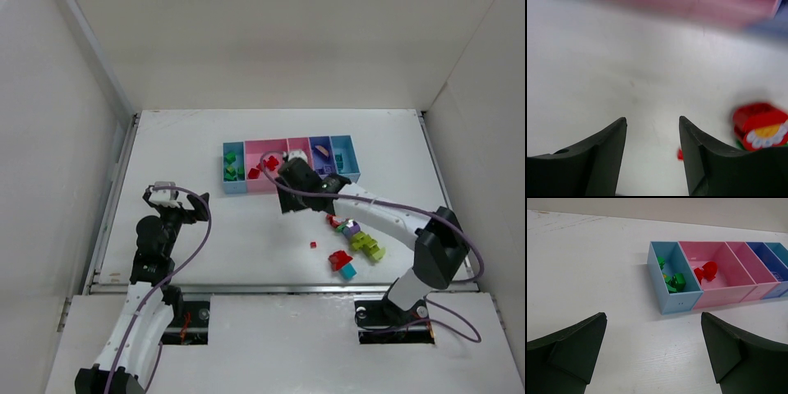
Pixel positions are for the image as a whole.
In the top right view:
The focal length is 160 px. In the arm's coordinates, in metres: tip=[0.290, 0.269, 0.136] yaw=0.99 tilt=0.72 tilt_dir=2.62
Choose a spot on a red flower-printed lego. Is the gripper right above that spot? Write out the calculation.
Red flower-printed lego: at (759, 126)
Spot straight below the gripper: (659, 99)
Offset right in the image: about 0.143 m
Offset up in the image: about -0.034 m
Image right, in the arm's axes = (cos(yaw), sin(yaw)) = (cos(0.99), sin(0.99)) = (0.549, 0.836)
Image up, in the arm's axes = (-sin(yaw), cos(yaw)) = (-0.836, 0.549)
Move = offset right * image right + offset up * image up = 0.143 * (0.549, 0.836) + (-0.034) * (-0.836, 0.549) = (0.107, 0.101) m
New position = tip + move = (0.290, 0.269) + (0.107, 0.101) = (0.397, 0.370) m
Length of the move = sqrt(0.107^2 + 0.101^2) = 0.147 m
Lined up (within 0.02 m)? 0.147 >= 0.02, so no
